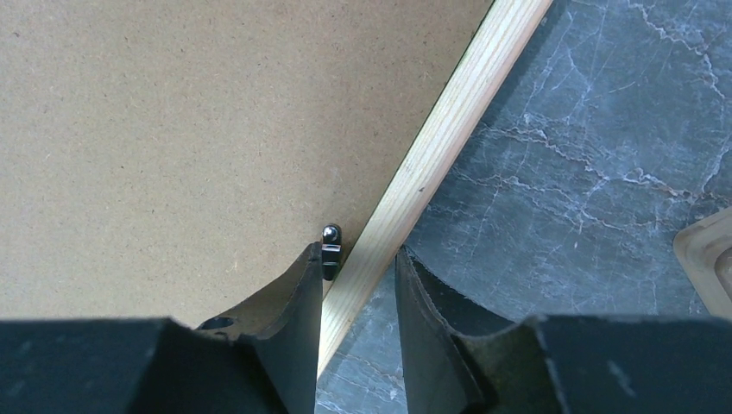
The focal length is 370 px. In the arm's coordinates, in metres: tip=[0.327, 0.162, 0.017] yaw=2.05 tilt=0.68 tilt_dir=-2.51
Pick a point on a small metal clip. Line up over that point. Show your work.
Small metal clip: pixel (331, 252)
Going straight down, the gripper lands at: (361, 251)
Gap right in the image ≈ -0.012 m
Gap up in the image ≈ -0.001 m
Image right, in the arm's axes = (cos(yaw), sin(yaw)) = (cos(2.05), sin(2.05)) = (-0.461, 0.887)
Image up, in the arm's axes = (-sin(yaw), cos(yaw)) = (-0.887, -0.461)
Move = gap right × image right + gap up × image up = -0.012 × (-0.461, 0.887) + (-0.001) × (-0.887, -0.461) = (0.006, -0.010) m
Goal = tip + move = (0.327, 0.162) + (0.006, -0.010) = (0.333, 0.152) m
Distance to move = √(0.006² + (-0.010)²) = 0.012 m
Lined up already (within 0.02 m)? 0.012 < 0.02, so yes
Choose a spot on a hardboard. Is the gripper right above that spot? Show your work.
Hardboard: pixel (211, 121)
Going straight down, the gripper lands at: (361, 251)
Gap right in the image ≈ -0.059 m
Gap up in the image ≈ 0.051 m
Image right, in the arm's axes = (cos(yaw), sin(yaw)) = (cos(2.05), sin(2.05)) = (-0.461, 0.887)
Image up, in the arm's axes = (-sin(yaw), cos(yaw)) = (-0.887, -0.461)
Move = gap right × image right + gap up × image up = -0.059 × (-0.461, 0.887) + 0.051 × (-0.887, -0.461) = (-0.018, -0.076) m
Goal = tip + move = (0.327, 0.162) + (-0.018, -0.076) = (0.309, 0.086) m
Distance to move = √((-0.018)² + (-0.076)²) = 0.078 m
Lined up (within 0.02 m)? 0.078 ≥ 0.02, so no
